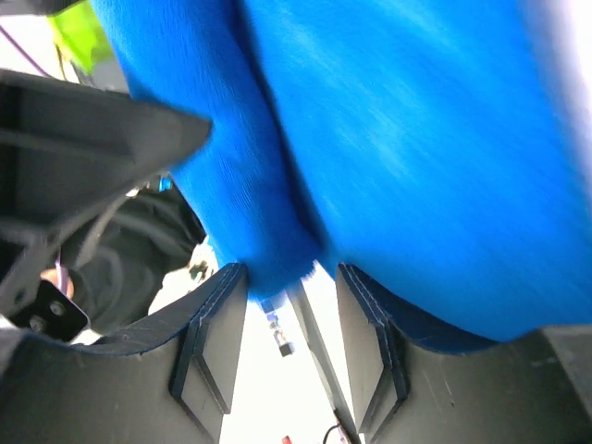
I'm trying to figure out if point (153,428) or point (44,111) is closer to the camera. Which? Point (153,428)
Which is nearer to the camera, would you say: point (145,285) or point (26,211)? Point (26,211)
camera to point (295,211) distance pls 163 mm
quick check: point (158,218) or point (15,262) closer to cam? Point (15,262)
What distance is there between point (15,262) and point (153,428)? 122 mm
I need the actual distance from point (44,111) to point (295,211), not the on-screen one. 108 mm
